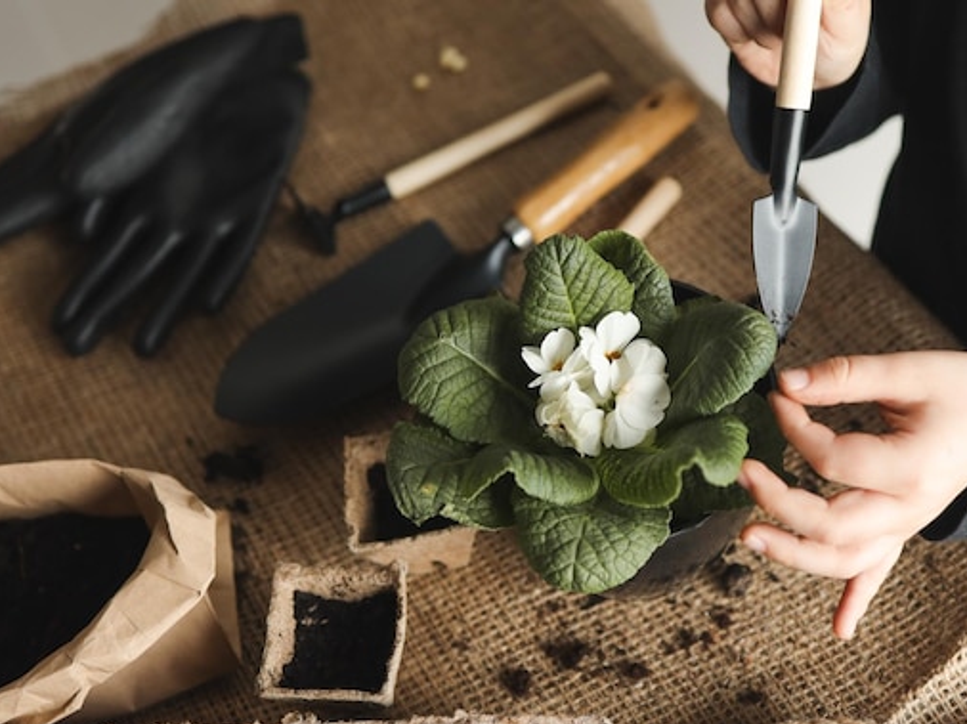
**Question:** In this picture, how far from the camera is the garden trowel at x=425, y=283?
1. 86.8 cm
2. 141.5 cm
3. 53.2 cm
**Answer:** 1

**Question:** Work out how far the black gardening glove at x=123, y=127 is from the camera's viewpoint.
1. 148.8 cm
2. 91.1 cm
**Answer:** 2

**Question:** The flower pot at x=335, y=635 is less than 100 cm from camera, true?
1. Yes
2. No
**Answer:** 1

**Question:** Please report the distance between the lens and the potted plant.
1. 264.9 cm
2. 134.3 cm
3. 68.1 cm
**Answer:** 3

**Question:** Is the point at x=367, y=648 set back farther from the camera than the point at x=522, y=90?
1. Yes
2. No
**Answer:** 2

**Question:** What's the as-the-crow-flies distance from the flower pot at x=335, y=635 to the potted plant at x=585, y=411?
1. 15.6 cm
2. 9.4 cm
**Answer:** 1

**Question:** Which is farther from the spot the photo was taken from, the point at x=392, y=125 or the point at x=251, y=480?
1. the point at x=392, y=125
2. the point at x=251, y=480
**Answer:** 1

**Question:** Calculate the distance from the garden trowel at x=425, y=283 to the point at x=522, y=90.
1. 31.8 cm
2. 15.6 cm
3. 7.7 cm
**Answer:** 2

